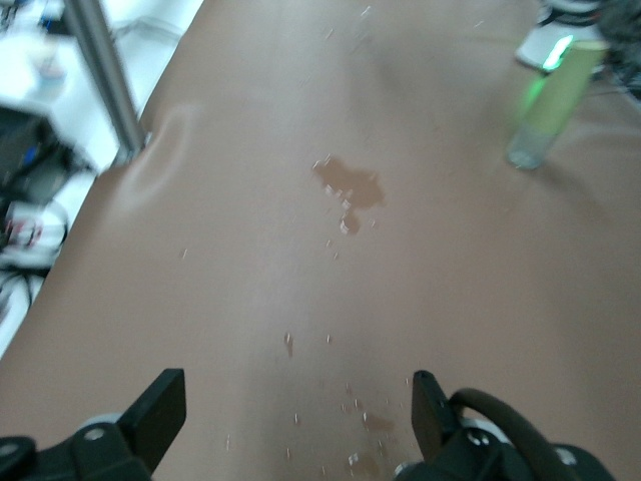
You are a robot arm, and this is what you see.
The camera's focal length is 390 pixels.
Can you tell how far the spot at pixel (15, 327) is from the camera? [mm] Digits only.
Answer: 489
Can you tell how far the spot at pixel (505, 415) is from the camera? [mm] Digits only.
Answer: 104
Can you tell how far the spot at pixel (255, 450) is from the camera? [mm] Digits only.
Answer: 427
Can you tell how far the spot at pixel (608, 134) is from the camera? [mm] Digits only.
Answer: 894
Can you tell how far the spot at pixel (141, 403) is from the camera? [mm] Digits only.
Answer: 122
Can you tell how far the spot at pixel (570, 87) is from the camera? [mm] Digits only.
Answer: 648
